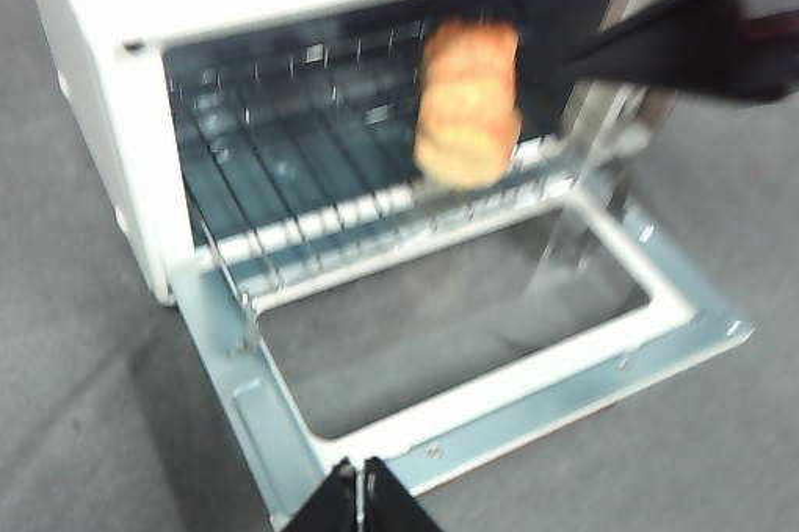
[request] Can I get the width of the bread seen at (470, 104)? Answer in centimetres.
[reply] about 5.4cm
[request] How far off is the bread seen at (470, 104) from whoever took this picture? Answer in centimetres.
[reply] about 38.2cm
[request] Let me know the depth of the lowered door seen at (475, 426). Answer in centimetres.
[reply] about 35.8cm
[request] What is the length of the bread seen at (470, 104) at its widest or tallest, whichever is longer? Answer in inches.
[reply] about 3.5in
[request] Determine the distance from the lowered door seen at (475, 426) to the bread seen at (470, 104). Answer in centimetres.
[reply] about 17.1cm
